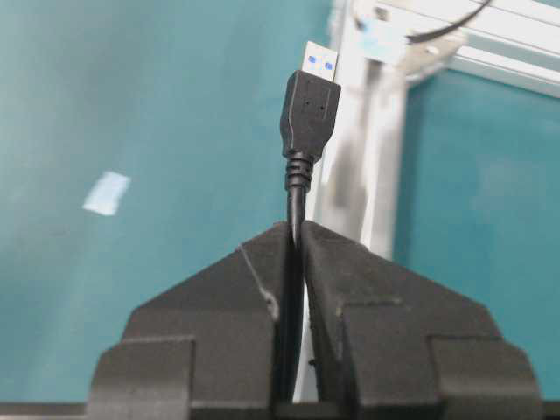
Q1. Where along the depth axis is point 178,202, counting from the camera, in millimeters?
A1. It's 227 mm away.

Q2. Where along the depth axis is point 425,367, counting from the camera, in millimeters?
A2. It's 71 mm away.

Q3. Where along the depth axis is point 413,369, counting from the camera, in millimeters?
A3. It's 70 mm away.

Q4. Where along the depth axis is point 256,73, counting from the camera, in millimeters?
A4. It's 254 mm away.

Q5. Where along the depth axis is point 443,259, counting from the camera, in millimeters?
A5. It's 244 mm away.

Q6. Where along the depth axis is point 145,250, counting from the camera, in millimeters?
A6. It's 218 mm away.

